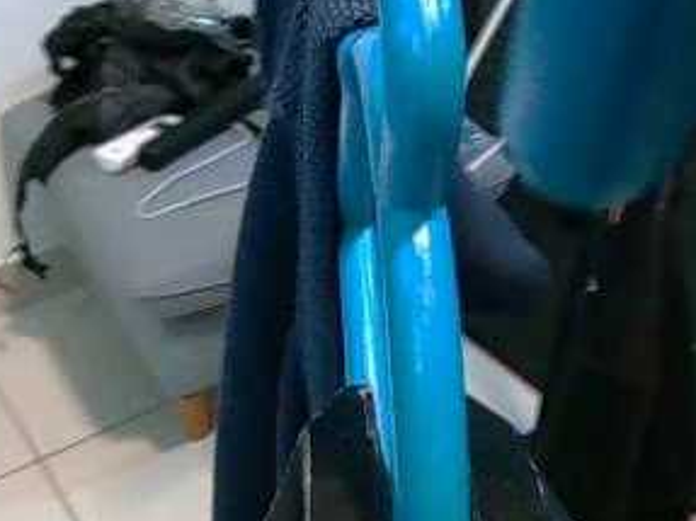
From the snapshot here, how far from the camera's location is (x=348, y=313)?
0.104 m

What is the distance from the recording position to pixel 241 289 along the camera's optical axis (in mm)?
175

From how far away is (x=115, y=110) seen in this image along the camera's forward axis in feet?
3.510

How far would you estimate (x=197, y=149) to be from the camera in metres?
1.074

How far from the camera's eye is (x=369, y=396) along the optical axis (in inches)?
3.57

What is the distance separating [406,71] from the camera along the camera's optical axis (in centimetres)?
8.0

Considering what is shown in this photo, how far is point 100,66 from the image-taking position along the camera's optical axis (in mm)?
1096

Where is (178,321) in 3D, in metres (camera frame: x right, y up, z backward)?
(-0.180, -0.064, -1.032)

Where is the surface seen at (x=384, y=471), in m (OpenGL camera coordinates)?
(0.003, -0.017, -0.079)

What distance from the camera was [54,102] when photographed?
46.68 inches

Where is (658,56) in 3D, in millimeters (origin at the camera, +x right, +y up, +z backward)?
(19, 13, -62)

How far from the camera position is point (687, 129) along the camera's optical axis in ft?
0.221
